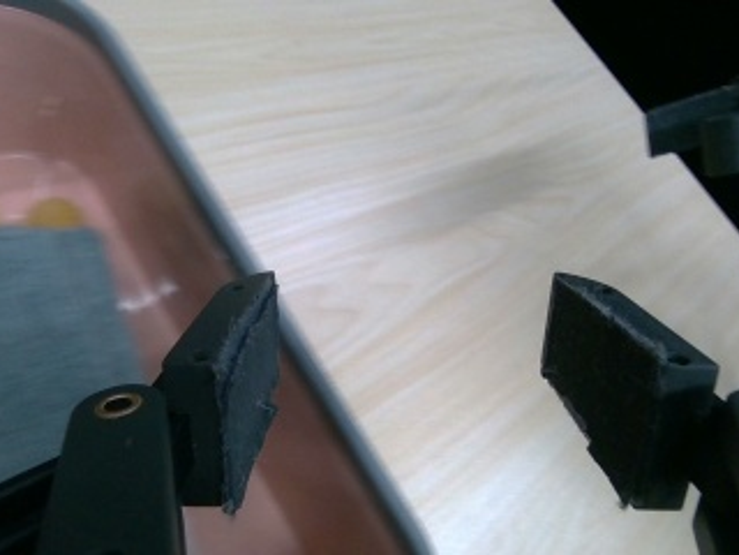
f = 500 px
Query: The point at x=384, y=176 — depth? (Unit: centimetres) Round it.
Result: 33
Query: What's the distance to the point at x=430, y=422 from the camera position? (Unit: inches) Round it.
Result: 11
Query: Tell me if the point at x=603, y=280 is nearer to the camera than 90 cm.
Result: yes
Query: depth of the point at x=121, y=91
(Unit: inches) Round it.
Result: 7
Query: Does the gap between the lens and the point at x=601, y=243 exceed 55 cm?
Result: no
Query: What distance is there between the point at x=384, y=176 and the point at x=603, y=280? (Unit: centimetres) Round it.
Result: 19
